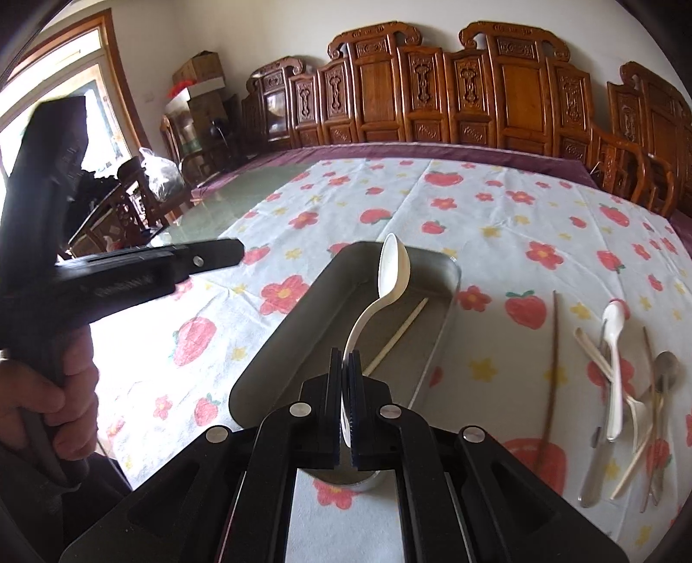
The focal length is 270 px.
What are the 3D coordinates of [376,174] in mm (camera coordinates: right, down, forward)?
(72, -261, 549)

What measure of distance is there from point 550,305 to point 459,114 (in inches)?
43.48

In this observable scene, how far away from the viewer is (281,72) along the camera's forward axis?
1.21 m

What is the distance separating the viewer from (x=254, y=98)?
1412mm

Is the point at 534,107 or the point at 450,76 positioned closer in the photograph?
the point at 534,107

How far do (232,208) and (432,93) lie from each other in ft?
3.36

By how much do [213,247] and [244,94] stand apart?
2.00 metres

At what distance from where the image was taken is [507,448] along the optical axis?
0.481ft

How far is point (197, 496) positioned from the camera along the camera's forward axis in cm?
4.1

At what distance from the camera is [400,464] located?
6.1 centimetres

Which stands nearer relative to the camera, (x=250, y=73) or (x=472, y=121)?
(x=472, y=121)

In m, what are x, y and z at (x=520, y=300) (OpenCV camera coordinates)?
(0.186, 0.009, 0.238)

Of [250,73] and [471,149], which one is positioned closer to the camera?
[471,149]

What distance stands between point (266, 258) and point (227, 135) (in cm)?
158.8

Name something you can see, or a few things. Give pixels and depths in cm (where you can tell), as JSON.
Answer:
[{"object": "large white spoon", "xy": [392, 271]}, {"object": "metal tray", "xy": [277, 347], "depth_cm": 21.3}, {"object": "dark brown chopstick", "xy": [554, 364], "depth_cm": 18.0}]

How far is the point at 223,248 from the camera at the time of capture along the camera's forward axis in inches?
6.15

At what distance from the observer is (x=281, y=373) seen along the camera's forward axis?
223 millimetres

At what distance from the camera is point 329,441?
0.227ft
